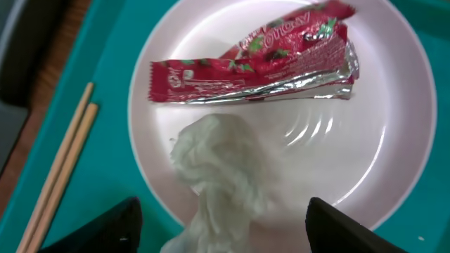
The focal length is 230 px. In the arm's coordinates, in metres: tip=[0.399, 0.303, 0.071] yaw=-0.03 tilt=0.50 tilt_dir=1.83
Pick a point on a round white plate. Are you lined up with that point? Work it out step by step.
Round white plate: at (347, 147)
Spot straight below the gripper: (234, 186)
Offset right in the picture ≈ 0.070 m
Offset up in the picture ≈ 0.024 m
Picture right, in the arm's axes = (cos(yaw), sin(yaw)) = (cos(-0.03), sin(-0.03)) = (1.000, -0.030)
Picture up, in the arm's axes = (-sin(yaw), cos(yaw)) = (0.030, 1.000)
Move = offset right * picture right + offset up * picture up = 0.070 * (1.000, -0.030) + 0.024 * (0.030, 1.000) = (0.071, 0.022) m
Target = tip + move = (0.399, 0.303) + (0.071, 0.022) = (0.470, 0.325) m
Length of the move = sqrt(0.071^2 + 0.022^2) = 0.074 m
Lined up (within 0.02 m)? 0.074 >= 0.02, so no
